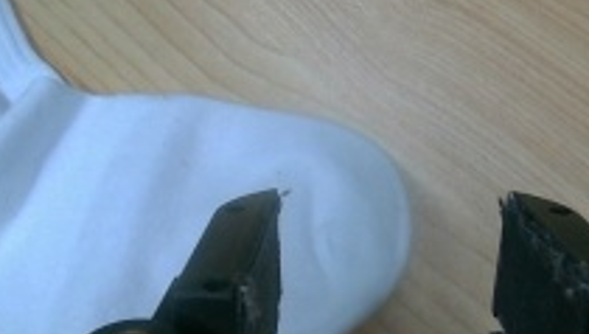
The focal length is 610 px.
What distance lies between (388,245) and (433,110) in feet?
0.148

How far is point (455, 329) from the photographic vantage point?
0.528 ft

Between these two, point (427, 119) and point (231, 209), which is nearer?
point (231, 209)

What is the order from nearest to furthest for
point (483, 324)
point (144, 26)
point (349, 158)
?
point (483, 324), point (349, 158), point (144, 26)

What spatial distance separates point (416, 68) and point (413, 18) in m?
0.019

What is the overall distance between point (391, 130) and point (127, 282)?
88mm

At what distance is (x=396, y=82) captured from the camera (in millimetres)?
191

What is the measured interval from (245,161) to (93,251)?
1.96 inches

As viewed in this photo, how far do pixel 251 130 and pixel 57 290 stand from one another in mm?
71

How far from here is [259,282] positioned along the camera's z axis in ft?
0.281

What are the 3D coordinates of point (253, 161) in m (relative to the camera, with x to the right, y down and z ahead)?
(-0.012, -0.001, 0.183)

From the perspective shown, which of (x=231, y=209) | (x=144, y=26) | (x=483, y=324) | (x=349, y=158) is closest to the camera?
(x=231, y=209)

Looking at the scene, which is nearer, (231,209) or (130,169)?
(231,209)

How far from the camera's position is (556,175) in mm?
176

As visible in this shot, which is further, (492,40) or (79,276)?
(492,40)

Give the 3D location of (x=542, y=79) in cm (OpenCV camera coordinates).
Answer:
(7.8, -2.7, 18.8)

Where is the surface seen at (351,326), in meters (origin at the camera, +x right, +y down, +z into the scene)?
(0.016, 0.044, 0.163)

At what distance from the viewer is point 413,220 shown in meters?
0.174

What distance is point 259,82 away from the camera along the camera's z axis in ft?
0.637

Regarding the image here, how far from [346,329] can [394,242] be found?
0.093ft

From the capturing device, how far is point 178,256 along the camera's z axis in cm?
17.1

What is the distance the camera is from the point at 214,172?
0.181m

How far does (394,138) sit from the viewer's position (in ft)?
0.603
